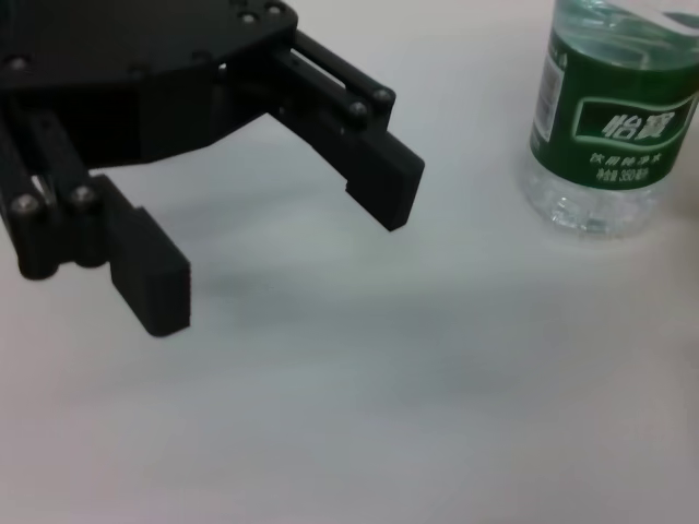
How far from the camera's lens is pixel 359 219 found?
0.300 m

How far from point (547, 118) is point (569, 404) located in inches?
4.31

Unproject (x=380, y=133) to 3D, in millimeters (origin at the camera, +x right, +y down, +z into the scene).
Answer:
(7, -36, 182)

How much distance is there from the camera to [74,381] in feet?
0.811

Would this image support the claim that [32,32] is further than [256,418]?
No

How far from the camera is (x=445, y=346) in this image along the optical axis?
0.251 m

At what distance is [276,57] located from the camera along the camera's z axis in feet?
0.613

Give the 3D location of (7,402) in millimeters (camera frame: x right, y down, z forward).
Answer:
(-127, 50, 242)

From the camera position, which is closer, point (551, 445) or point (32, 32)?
point (32, 32)

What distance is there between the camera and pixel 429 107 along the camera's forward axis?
358 mm

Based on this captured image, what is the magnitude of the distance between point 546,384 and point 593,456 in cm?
2.9

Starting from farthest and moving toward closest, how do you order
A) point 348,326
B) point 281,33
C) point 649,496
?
point 348,326, point 649,496, point 281,33

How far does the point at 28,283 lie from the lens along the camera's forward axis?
28.1cm

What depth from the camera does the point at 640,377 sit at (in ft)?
0.784

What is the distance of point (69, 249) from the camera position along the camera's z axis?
0.465 ft

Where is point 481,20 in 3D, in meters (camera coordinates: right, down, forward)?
(0.078, -0.153, 0.420)

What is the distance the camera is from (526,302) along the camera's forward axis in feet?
0.866

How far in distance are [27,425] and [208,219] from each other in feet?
0.373

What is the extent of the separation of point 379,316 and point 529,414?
6.8 centimetres

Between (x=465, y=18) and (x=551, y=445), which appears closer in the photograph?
(x=551, y=445)

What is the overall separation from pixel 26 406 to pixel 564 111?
0.737ft

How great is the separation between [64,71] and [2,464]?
14.4cm

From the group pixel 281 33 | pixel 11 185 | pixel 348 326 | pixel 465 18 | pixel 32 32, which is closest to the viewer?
pixel 11 185
